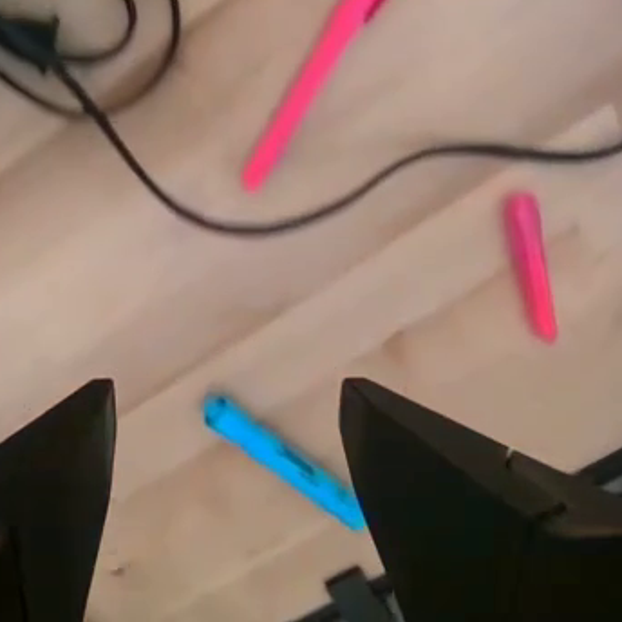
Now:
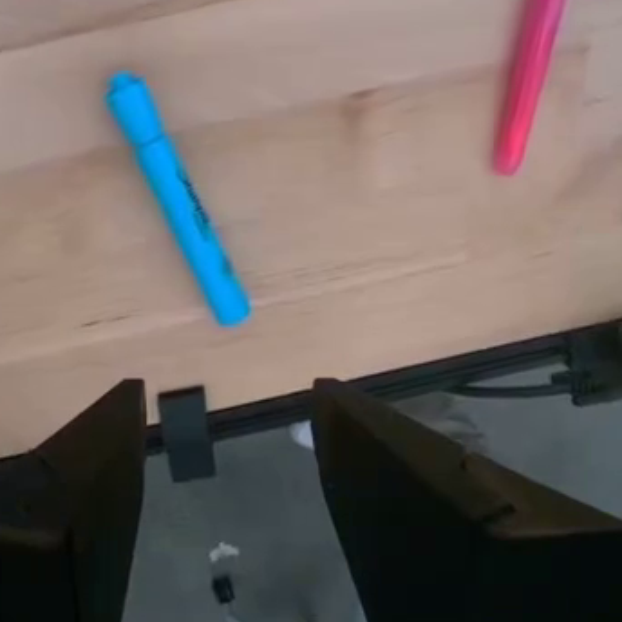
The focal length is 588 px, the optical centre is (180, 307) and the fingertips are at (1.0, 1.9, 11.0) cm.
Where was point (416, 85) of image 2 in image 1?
[438, 311]
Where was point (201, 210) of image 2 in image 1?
[305, 466]
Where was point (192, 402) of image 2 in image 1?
[354, 579]
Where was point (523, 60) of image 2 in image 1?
[522, 259]
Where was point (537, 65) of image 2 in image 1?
[536, 258]
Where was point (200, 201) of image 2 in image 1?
[302, 460]
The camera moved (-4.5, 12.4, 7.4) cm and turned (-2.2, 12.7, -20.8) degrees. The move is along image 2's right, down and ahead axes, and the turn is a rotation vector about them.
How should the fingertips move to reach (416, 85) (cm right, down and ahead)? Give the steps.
In image 1: (438, 311)
Lens distortion: small
With the camera's turn undone = (438, 311) rotated by (2.2, -12.7, 20.8) degrees = (284, 352)
Shift in y = 352 - 85 = 267 px
Pixels from centre = 352 - 307 = 45 px
Depth = (focal length × move down - pixels from centre × move ahead) / shift = (588 × 12.4 - 45 × 7.4) / 267 = (7291.2 - 333) / 267 = 6958.2 / 267 = 26.1 cm
Right of the camera = (x - centre x) × depth / focal length = (416 - 180) × 26.1 / 588 = 10.5 cm
Down from the camera = (y - centre y) × depth / focal length = (85 - 307) × 26.1 / 588 = -9.9 cm
Offset = (right, down, depth) - fingertips = (10.5, -9.9, 26.1) - (1.0, 1.9, 11.0) = (9.5, -11.8, 15.1) cm
Between the fingers? no
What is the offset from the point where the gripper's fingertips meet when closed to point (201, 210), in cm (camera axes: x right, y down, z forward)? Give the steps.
In image 1: (305, 466)
Lens distortion: small
With the camera's turn undone = (305, 466) rotated by (2.2, -12.7, 20.8) degrees = (116, 451)
Shift in y = 451 - 210 = 241 px
Pixels from centre = 451 - 307 = 144 px
Depth = (focal length × move down - pixels from centre × move ahead) / shift = (588 × 12.4 - 144 × 7.4) / 241 = (7291.2 - 1065.6) / 241 = 6225.6 / 241 = 25.8 cm
Right of the camera = (x - centre x) × depth / focal length = (201 - 180) × 25.8 / 588 = 0.9 cm
Down from the camera = (y - centre y) × depth / focal length = (210 - 307) × 25.8 / 588 = -4.3 cm
Offset = (right, down, depth) - fingertips = (0.9, -4.3, 25.8) - (1.0, 1.9, 11.0) = (-0.1, -6.2, 14.8) cm
Between the fingers? no
